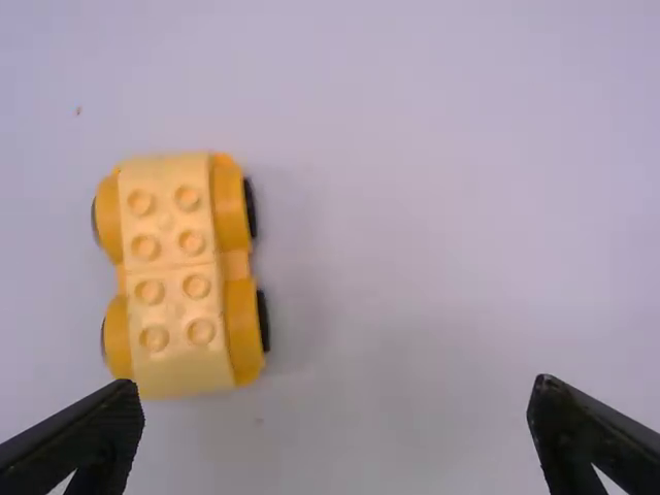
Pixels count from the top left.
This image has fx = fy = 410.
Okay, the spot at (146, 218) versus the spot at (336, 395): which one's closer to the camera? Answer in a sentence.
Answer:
Depth-wise, of the spot at (146, 218) and the spot at (336, 395), the nearer is the spot at (146, 218).
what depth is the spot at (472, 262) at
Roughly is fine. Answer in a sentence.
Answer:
The distance between the camera and the spot at (472, 262) comes out to 8 in.
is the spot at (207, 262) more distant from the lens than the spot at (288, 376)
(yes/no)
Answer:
no
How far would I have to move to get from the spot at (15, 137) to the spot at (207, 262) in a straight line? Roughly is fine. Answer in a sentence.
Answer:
As the crow flies, the spot at (15, 137) to the spot at (207, 262) is 5 in.
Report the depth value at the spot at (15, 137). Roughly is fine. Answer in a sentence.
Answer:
The range from the camera to the spot at (15, 137) is 7 in.
